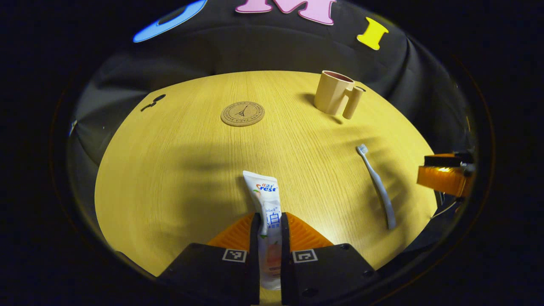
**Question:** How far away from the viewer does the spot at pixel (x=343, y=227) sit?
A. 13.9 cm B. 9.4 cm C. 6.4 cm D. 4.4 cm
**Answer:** A. 13.9 cm

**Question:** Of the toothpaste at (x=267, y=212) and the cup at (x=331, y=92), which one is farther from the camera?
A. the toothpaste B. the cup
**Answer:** B. the cup

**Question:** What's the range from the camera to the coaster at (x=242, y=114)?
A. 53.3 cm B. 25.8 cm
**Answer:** B. 25.8 cm

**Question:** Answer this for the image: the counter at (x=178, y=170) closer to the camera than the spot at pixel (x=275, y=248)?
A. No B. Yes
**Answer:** A. No

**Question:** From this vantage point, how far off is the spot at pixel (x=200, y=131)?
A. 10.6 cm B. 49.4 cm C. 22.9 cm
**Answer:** C. 22.9 cm

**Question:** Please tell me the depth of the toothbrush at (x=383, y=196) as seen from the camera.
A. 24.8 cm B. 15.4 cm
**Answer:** B. 15.4 cm

